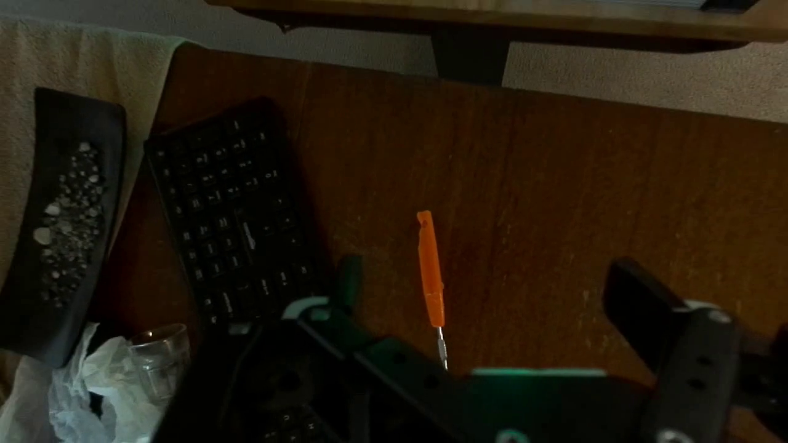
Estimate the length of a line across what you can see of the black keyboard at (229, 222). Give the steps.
Actual size ≈ 13.2 cm
Edge pixels: (174, 241), (305, 198)
Apparent size = √((305 - 174)² + (241 - 198)²) = 138 px
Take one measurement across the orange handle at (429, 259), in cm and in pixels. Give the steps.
Actual size ≈ 10.4 cm
Edge pixels: (422, 212), (439, 327)
Apparent size = √((439 - 422)² + (327 - 212)²) = 116 px
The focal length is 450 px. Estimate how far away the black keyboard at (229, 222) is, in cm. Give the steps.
Depth = focal length × actual size / apparent size = 450 × 13.2 / 138 = 43.0 cm
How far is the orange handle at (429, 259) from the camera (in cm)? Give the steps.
Depth = focal length × actual size / apparent size = 450 × 10.4 / 116 = 40.3 cm
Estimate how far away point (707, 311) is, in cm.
11.9
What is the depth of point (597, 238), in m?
0.39
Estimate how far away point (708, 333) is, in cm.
10.7
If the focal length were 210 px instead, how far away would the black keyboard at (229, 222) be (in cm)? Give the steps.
Depth = focal length × actual size / apparent size = 210 × 13.2 / 138 = 20.1 cm
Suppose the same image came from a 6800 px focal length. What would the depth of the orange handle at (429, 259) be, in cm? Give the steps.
Depth = focal length × actual size / apparent size = 6800 × 10.4 / 116 = 609.7 cm
